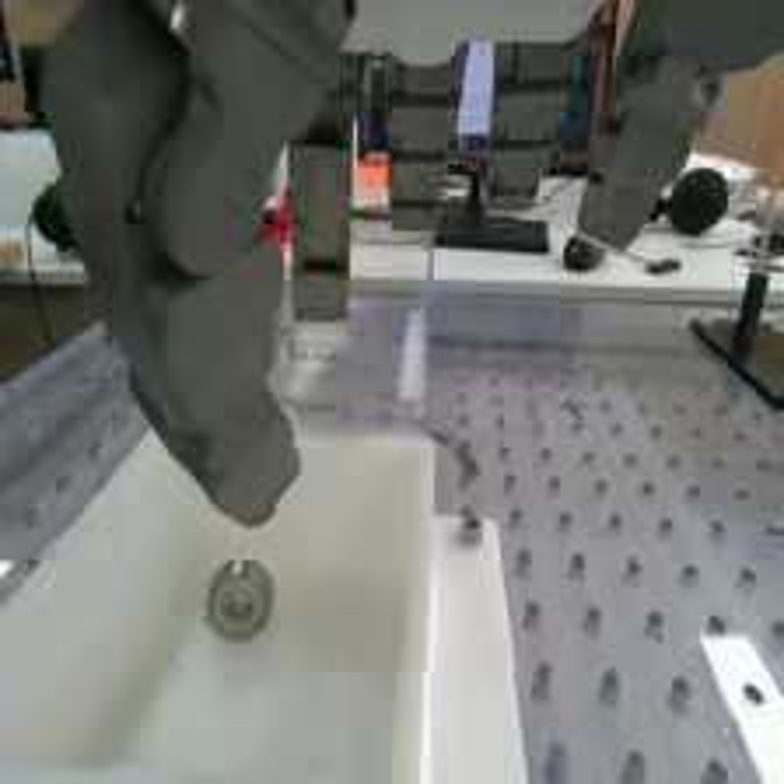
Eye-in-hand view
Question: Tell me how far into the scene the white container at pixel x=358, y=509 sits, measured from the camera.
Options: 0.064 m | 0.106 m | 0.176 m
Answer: 0.176 m

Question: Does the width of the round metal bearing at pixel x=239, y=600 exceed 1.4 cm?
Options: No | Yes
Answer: Yes

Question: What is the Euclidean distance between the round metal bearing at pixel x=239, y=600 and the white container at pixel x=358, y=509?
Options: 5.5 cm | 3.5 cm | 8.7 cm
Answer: 5.5 cm

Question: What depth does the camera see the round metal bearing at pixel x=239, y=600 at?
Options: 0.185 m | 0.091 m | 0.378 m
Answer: 0.185 m

